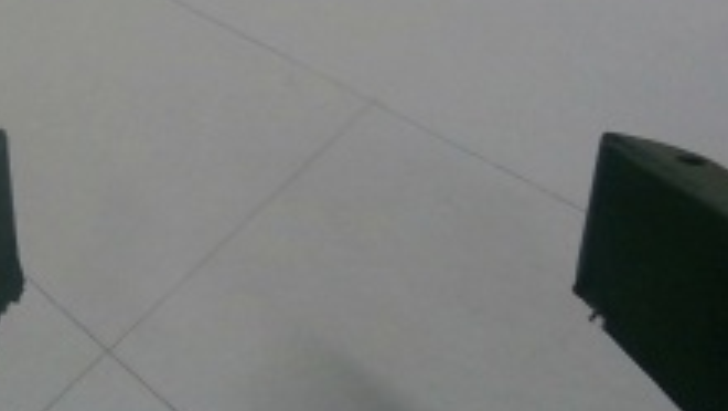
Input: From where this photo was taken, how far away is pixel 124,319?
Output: around 5.8 inches
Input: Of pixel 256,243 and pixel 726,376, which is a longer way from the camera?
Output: pixel 256,243
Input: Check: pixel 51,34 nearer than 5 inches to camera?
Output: no
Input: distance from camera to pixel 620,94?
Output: around 8.0 inches
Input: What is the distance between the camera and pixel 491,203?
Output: around 6.9 inches
